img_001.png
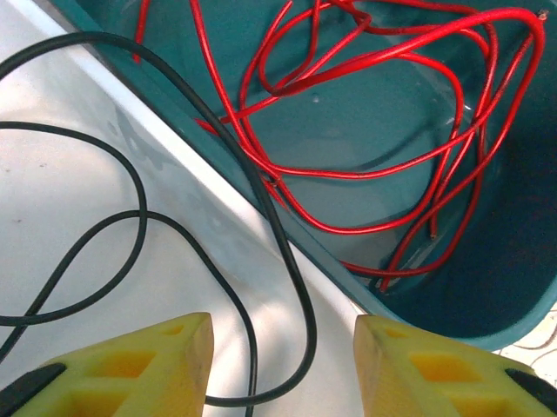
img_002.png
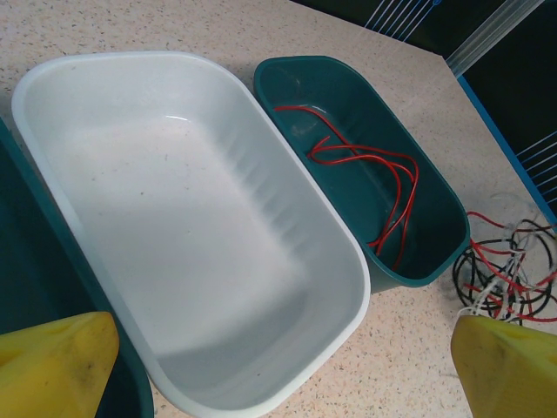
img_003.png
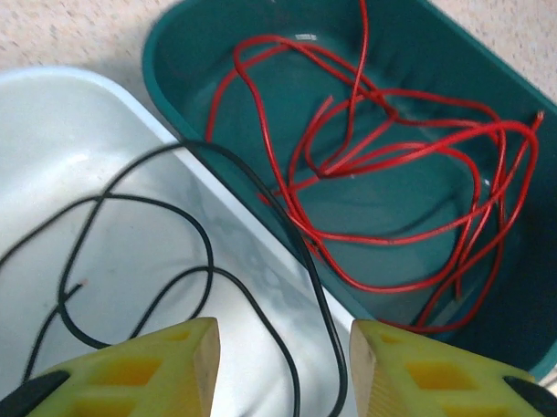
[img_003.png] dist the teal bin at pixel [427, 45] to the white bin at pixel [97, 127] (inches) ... 7.9
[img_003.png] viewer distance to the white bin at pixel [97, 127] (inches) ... 7.6
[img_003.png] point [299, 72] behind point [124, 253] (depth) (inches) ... 2.2
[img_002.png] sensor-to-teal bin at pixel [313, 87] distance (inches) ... 15.4
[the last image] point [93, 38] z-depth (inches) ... 9.8
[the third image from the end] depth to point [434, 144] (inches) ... 7.7
